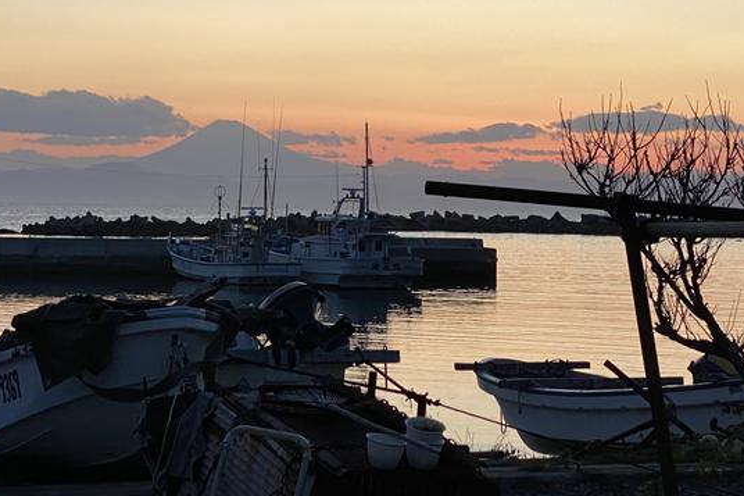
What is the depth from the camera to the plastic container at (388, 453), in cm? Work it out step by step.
Opposite edges: (366, 450), (405, 450)
Physical span parallel to the image plane ≈ 29.6 cm
Span in the image = 405 − 366 = 39 px
Focal length ≈ 1170 px
Distance = focal length × physical span ÷ span in the image = 1170 × 29.6 ÷ 39 = 888.0 cm
